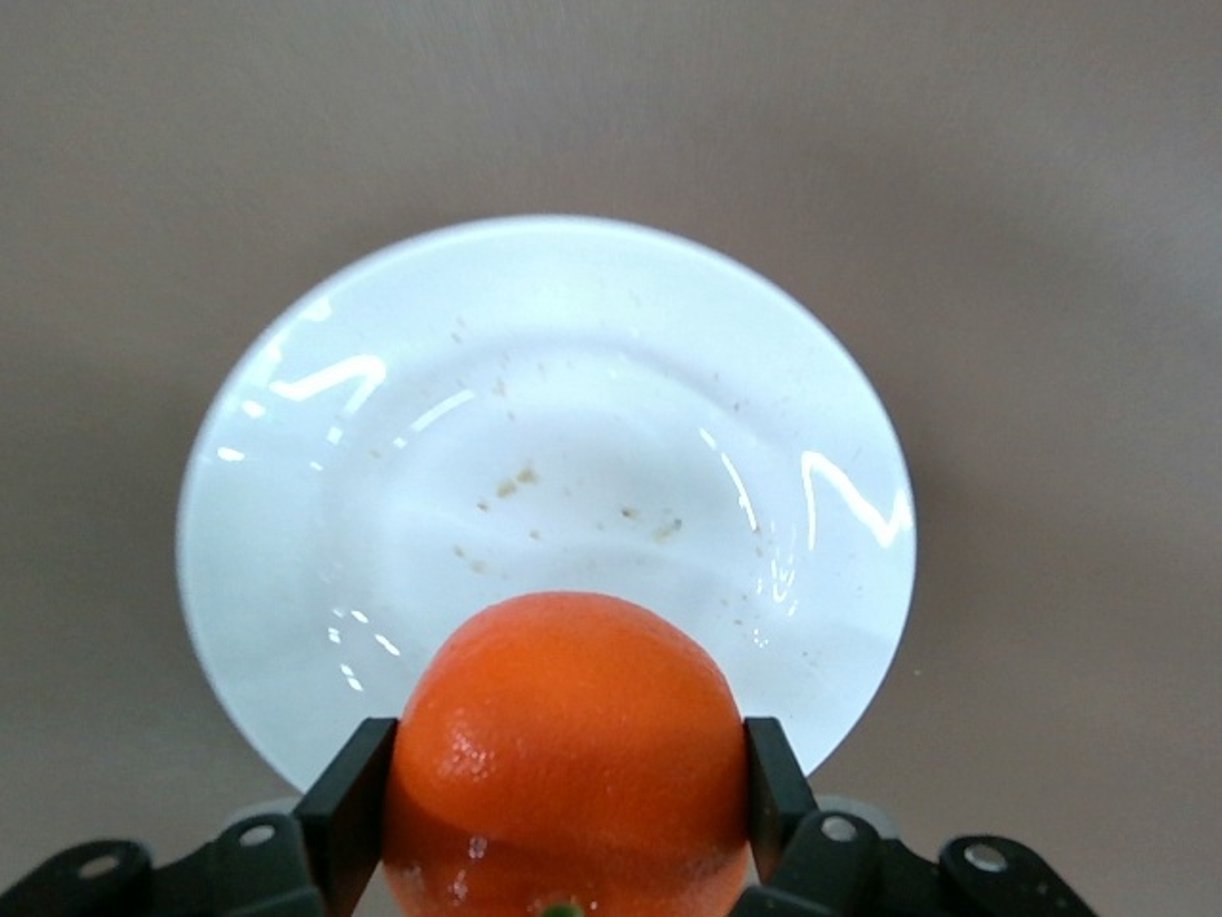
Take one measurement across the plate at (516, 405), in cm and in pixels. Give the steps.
Actual size ≈ 21.9 cm
Opposite edges: (180, 509), (907, 484)
Size in pixels = sqrt((907 - 180)^2 + (509 - 484)^2) = 727 px
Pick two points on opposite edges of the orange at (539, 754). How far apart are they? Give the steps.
Actual size ≈ 6.5 cm
Opposite edges: (394, 754), (745, 754)
Size in pixels = 745 - 394 = 351 px
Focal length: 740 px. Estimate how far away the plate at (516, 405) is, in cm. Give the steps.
Depth = focal length * actual size / size in pixels = 740 * 21.9 / 727 = 22.3 cm
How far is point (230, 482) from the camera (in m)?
0.221
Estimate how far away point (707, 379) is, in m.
0.230
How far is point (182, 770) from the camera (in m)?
0.283
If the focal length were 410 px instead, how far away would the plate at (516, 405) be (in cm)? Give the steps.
Depth = focal length * actual size / size in pixels = 410 * 21.9 / 727 = 12.4 cm
